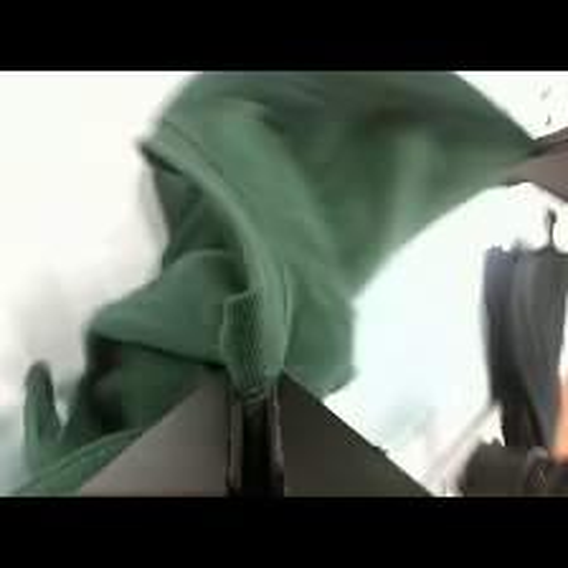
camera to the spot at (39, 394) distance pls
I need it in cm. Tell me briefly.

The spot at (39, 394) lies at roughly 37cm from the camera.

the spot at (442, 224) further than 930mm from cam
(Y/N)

N.

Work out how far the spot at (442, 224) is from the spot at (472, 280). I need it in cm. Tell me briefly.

The distance separating the spot at (442, 224) and the spot at (472, 280) is roughly 10cm.

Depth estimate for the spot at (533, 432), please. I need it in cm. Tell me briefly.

Relative to the camera, the spot at (533, 432) sits at a depth of 82cm.

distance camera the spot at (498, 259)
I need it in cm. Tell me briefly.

The distance between the lens and the spot at (498, 259) is 84cm.

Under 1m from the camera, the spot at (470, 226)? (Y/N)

Y.

